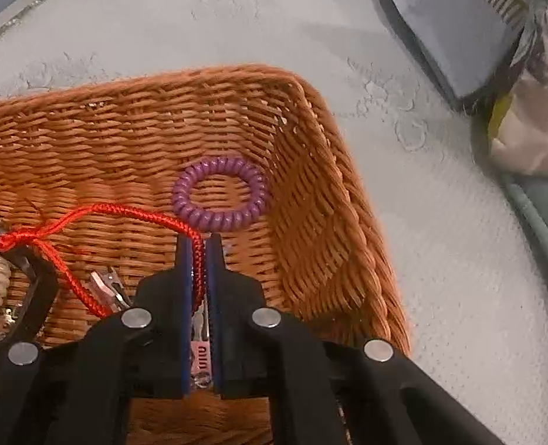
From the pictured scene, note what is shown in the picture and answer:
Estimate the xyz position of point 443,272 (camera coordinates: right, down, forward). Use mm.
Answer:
(109, 35, 212)

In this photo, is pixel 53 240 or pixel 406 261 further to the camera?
pixel 406 261

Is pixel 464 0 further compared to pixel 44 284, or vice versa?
pixel 464 0

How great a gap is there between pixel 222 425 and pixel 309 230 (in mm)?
95

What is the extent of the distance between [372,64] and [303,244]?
26.3 centimetres

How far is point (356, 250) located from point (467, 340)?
0.12 metres

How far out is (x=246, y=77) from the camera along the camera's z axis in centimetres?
19.0

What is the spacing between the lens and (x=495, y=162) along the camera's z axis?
0.26 metres

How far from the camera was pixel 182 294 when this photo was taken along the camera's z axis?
0.299 feet

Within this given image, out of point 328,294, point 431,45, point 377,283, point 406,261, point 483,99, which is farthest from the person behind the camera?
point 431,45

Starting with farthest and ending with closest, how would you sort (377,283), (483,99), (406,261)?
(483,99) > (406,261) > (377,283)

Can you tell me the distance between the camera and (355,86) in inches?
12.49

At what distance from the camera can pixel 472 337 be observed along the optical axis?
0.19m

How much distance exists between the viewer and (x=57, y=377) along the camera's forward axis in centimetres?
6.3

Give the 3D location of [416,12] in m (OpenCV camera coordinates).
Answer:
(0.195, -0.250, 0.377)

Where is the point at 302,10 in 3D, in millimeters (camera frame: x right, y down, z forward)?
(49, -275, 419)

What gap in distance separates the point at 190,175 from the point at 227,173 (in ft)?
0.07

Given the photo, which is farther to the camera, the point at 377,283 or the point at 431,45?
the point at 431,45

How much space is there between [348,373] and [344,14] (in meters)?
0.47

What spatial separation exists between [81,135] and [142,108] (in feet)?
0.14

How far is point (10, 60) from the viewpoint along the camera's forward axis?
0.32m

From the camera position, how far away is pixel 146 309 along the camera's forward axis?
0.09 metres

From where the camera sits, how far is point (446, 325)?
19.2 centimetres
